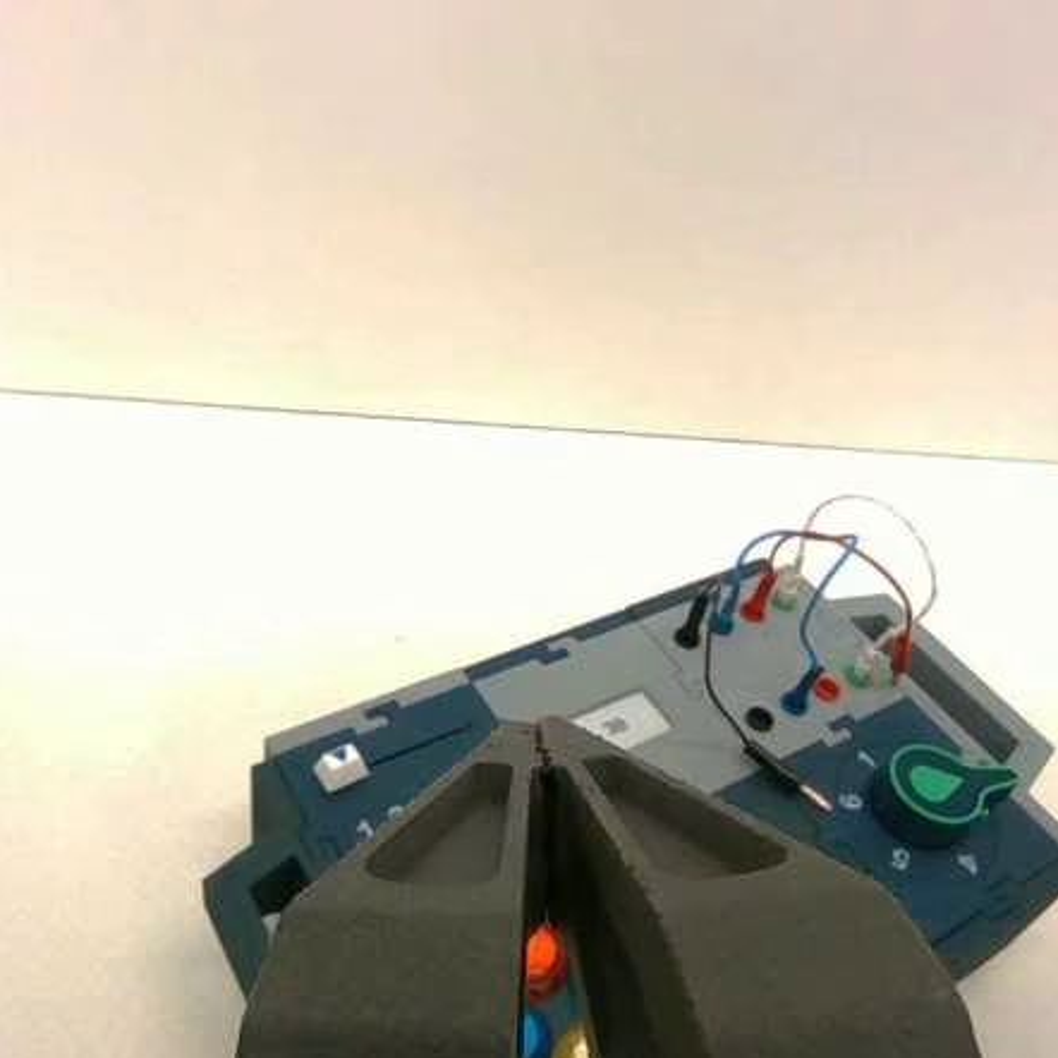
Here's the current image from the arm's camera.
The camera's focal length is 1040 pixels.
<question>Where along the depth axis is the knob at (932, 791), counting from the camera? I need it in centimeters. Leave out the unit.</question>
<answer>44.5</answer>
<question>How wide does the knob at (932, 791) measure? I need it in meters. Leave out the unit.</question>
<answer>0.049</answer>
